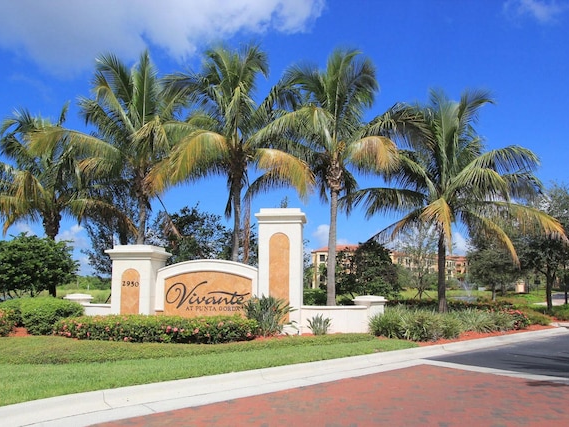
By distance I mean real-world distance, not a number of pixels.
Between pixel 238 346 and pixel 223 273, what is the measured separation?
351 centimetres

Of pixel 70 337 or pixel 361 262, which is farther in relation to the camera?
pixel 361 262

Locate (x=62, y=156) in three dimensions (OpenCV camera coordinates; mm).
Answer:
(-8326, -2139, 18863)

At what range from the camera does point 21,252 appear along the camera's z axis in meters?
16.5

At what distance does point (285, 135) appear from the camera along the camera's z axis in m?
17.1

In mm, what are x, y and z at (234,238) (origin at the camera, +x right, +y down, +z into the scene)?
(-1708, 853, 17320)

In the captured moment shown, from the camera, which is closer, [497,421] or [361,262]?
[497,421]

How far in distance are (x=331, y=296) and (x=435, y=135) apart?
264 inches

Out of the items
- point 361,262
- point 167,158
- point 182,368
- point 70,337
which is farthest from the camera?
point 361,262

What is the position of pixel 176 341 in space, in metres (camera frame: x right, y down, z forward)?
(-2.64, 3.13, 12.36)

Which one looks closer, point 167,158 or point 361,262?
point 167,158

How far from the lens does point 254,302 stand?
14030 mm

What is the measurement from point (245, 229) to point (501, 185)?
866 centimetres

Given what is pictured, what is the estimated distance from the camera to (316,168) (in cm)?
1824

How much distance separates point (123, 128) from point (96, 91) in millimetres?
1525

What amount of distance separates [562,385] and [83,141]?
15.0 meters

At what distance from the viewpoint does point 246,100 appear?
1664 centimetres

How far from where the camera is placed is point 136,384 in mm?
7514

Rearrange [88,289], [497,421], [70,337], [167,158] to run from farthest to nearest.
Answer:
[88,289]
[167,158]
[70,337]
[497,421]

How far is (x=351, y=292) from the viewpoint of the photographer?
67.6 ft

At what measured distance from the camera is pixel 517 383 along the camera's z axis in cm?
867

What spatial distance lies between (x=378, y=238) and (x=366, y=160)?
504 centimetres

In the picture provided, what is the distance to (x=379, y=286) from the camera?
2006cm
